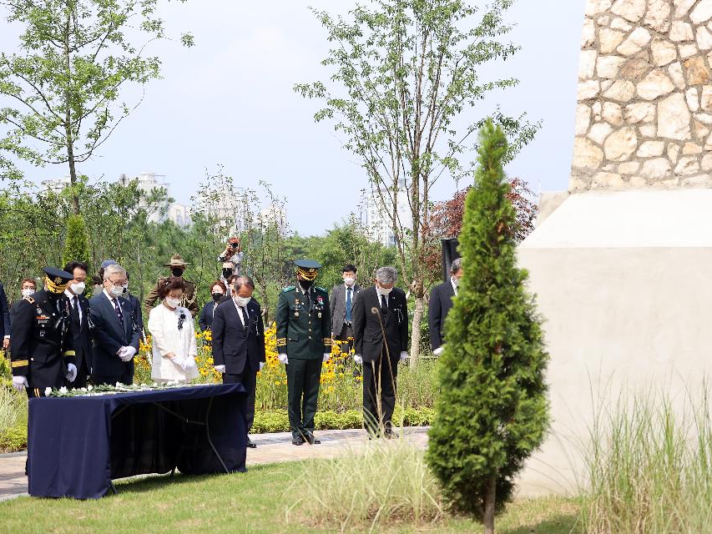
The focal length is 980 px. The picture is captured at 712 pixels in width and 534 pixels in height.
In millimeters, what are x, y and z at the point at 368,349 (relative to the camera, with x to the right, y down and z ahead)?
(149, 979, 11644)

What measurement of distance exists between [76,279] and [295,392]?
323 cm

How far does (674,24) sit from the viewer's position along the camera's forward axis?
27.4 feet

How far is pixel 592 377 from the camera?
7.70 metres

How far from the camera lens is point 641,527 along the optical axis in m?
5.86

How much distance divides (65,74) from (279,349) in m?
10.9

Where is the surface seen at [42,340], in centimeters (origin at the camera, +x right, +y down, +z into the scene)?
(-304, 71, 946)

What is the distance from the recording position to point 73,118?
20.5 m

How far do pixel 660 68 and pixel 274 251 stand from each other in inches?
660

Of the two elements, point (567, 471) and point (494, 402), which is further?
point (567, 471)

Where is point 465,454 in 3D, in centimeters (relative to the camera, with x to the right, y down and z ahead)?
(64, 109, 572)

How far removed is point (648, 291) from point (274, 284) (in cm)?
2310

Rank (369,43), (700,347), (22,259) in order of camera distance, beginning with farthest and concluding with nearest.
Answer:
1. (22,259)
2. (369,43)
3. (700,347)

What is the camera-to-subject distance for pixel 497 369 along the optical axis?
5657 millimetres

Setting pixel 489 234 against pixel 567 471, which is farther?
pixel 567 471

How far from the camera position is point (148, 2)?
2139cm

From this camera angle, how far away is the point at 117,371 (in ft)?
35.0

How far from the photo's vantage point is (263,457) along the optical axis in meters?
10.7

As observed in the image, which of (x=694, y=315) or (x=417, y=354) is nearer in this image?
(x=694, y=315)

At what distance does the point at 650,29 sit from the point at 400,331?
4.89m

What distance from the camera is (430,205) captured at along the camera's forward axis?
19.5 meters

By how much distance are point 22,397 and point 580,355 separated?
27.7ft

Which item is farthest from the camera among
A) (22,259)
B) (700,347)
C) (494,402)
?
(22,259)
